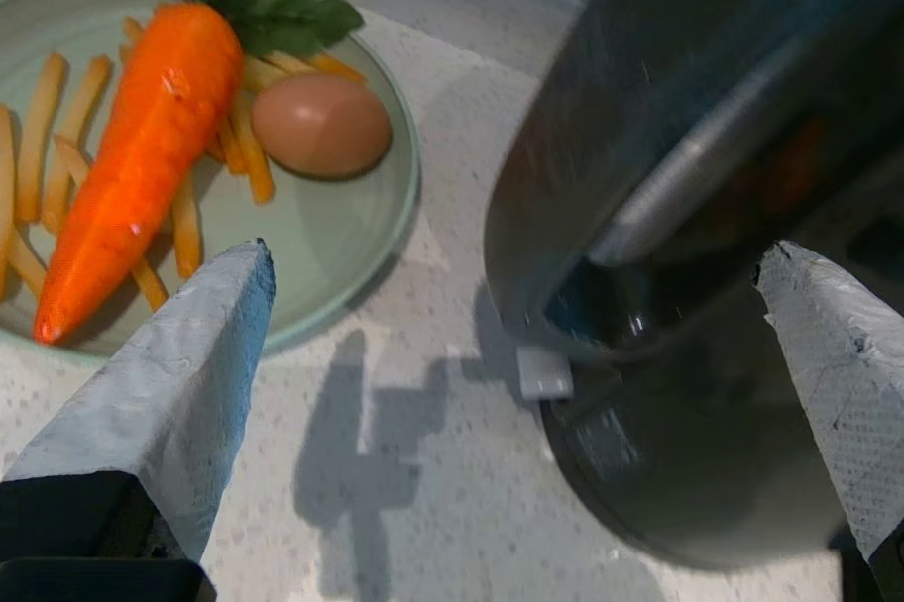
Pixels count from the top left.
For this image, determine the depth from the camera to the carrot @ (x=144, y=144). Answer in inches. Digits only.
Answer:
9.4
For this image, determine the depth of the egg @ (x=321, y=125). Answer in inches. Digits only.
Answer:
10.6
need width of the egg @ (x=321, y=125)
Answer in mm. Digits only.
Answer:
59
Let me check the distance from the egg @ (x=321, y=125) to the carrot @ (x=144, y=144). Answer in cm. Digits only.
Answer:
6.8
